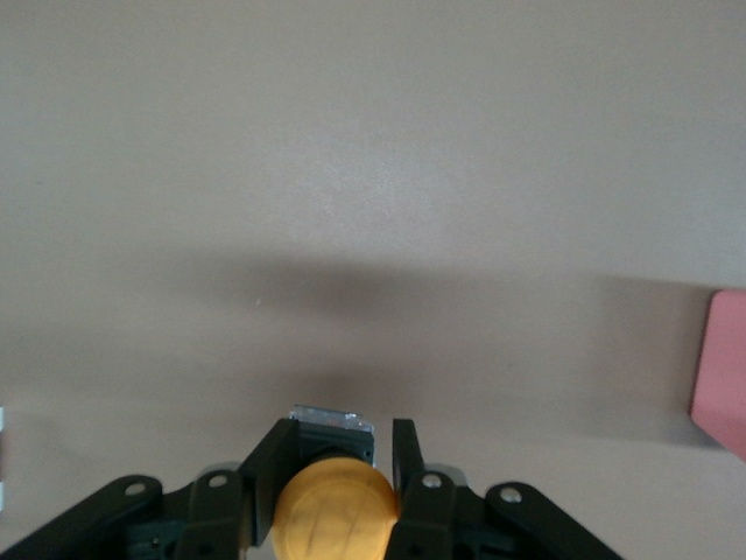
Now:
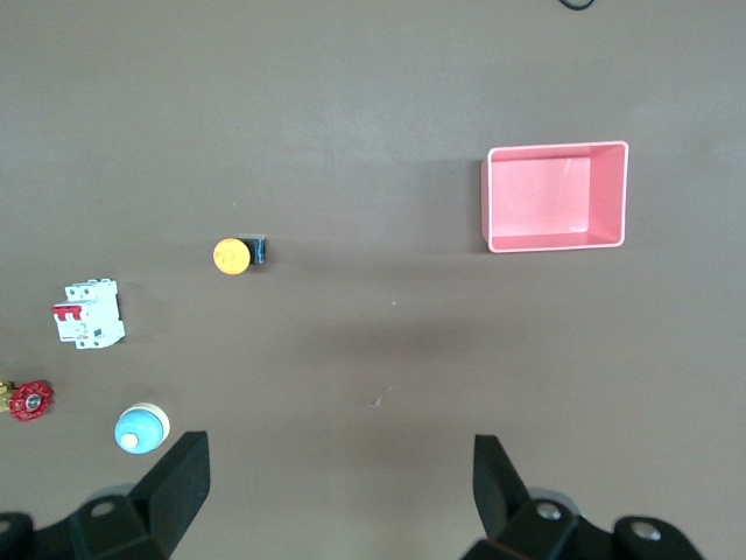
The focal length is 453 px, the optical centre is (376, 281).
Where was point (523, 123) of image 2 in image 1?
out of view
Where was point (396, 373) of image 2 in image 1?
out of view
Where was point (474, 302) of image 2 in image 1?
[656, 525]
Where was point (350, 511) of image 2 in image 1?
out of view
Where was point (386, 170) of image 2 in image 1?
[548, 278]
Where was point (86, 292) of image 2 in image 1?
out of view
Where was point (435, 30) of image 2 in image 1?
[677, 51]
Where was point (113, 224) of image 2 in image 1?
[15, 296]
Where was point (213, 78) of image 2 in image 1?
[263, 60]
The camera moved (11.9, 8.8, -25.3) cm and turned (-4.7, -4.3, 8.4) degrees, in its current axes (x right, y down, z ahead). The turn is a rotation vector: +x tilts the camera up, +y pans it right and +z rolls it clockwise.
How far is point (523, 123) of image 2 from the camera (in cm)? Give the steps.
Same point in image 1: out of view, so can't triangulate
Depth ≈ 52.3 cm
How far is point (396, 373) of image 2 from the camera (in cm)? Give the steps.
Same point in image 1: out of view, so can't triangulate
Depth ≈ 58.2 cm
